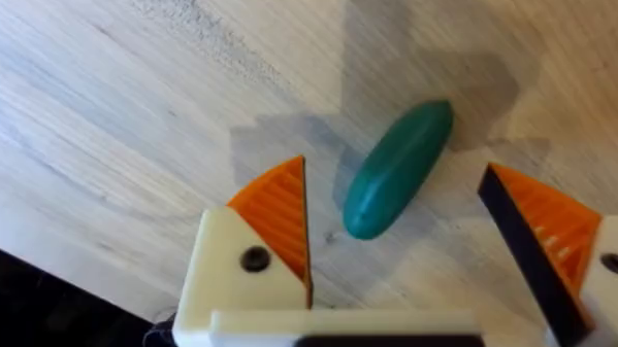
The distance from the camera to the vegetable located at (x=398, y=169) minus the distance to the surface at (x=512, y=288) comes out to -67 millimeters.
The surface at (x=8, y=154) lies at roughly 221 millimeters from the camera.
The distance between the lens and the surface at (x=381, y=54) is 196 millimeters.
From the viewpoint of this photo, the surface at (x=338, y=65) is 199 millimeters away.
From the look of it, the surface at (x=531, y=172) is 226 millimeters from the camera.
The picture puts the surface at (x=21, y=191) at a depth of 235 millimeters.
